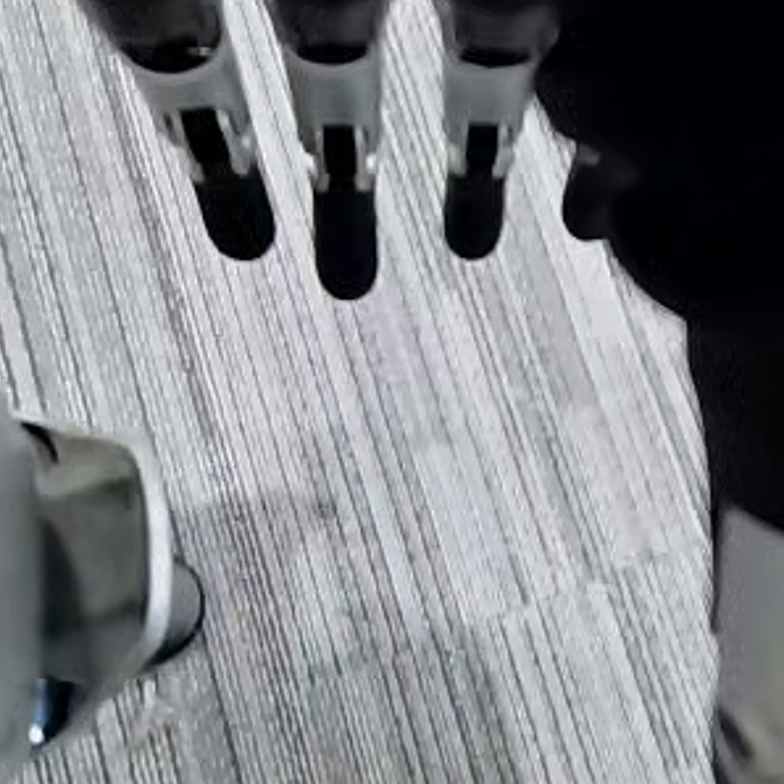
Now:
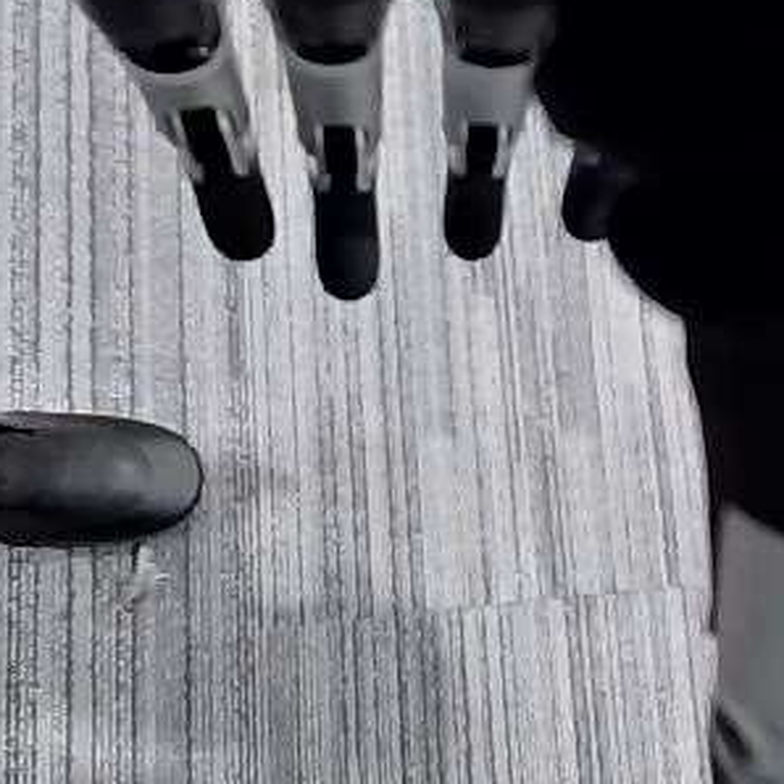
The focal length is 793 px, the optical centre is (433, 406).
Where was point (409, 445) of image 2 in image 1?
[406, 465]
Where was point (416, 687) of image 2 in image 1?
[473, 709]
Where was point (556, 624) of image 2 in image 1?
[600, 607]
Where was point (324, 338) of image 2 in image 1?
[292, 373]
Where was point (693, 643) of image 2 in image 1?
hidden
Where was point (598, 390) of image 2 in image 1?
[585, 357]
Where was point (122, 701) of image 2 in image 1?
out of view
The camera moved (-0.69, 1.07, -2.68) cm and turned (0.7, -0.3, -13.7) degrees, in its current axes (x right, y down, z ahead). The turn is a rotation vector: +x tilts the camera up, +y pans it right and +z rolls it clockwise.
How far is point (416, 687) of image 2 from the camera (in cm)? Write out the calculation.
Match in image 1: (473, 709)
Lens distortion: small
With the camera's turn undone = (473, 709) rotated by (-0.7, 0.3, 13.7) degrees = (403, 721)
Disparity in y = 721 - 687 = 34 px
Pixels from centre = 721 - 406 = 315 px
Depth = (focal length * move down - pixels from centre * move ahead) / disparity = (793 * 1.07 - 315 * (-2.68)) / 34 = (848.51 - (-844.2)) / 34 = 1692.71 / 34 = 49.8 cm
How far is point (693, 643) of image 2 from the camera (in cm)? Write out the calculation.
Match in image 1: hidden, so can't triangulate
Depth ≈ 56.3 cm
